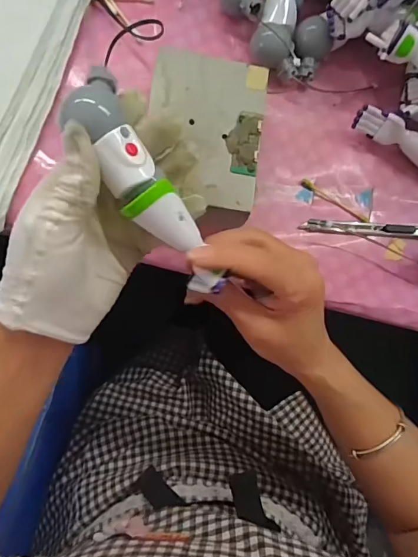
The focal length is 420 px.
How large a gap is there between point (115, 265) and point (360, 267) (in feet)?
0.754

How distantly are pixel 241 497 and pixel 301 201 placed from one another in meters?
0.270

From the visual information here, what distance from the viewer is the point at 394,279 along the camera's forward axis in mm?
388

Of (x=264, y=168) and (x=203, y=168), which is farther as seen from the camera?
(x=264, y=168)

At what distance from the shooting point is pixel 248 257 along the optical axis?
0.245 metres

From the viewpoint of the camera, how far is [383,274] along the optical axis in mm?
386

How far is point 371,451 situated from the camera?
1.073 feet

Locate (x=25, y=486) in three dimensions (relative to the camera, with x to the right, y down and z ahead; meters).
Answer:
(-0.222, 0.252, 0.505)

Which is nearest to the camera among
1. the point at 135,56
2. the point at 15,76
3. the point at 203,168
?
the point at 203,168

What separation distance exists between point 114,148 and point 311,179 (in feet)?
0.735

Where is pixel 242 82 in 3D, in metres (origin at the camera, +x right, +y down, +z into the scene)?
(0.027, -0.158, 0.335)

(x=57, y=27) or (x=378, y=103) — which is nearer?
(x=57, y=27)

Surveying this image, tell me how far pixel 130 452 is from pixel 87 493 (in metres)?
0.059

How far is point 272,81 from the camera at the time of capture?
39.1 cm

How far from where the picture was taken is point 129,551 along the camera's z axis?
0.263 meters

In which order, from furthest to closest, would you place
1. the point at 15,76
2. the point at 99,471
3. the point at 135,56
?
the point at 99,471 → the point at 135,56 → the point at 15,76

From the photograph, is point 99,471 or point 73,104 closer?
point 73,104

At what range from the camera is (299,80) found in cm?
39.1

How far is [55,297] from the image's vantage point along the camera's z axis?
23.6 cm

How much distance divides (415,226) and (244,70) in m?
0.207

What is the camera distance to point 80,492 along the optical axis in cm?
43.6

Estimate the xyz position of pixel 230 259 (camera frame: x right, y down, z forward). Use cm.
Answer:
(1.2, -1.1, 24.2)

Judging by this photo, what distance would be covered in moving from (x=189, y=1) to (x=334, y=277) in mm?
291
